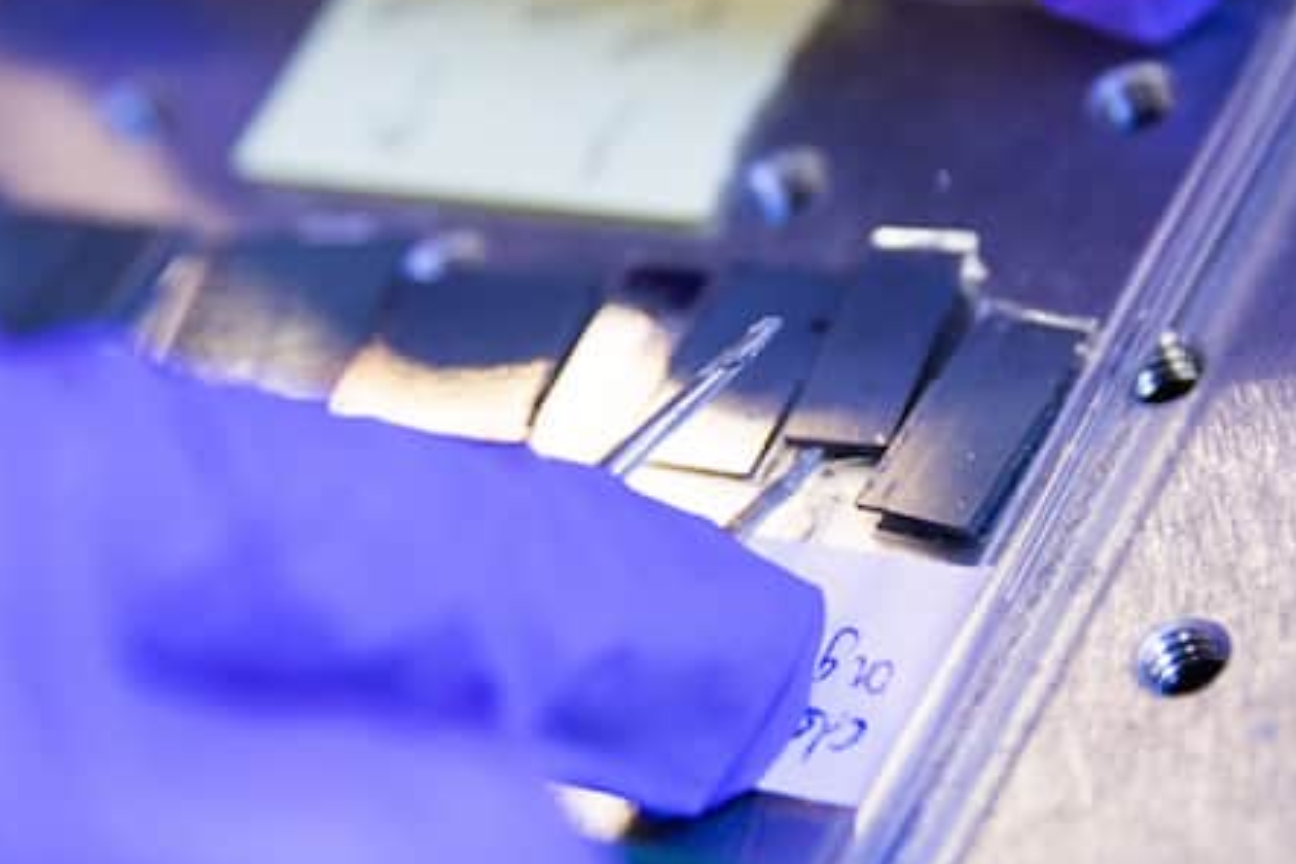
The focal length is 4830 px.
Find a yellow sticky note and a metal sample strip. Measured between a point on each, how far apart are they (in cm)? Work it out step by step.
Yellow sticky note: at (550, 45), depth ≈ 34.6 cm
Metal sample strip: at (468, 351), depth ≈ 31.9 cm
Offset in the image plane ≈ 2.3 cm
Depth offset = 34.6 - 31.9 = 2.7 cm
Total distance = √(offset in the image plane² + depth offset²) = √(2.3² + 2.7²) = 3.5 cm
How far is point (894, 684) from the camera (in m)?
0.290
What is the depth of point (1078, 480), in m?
0.297
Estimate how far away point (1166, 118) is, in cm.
32.0
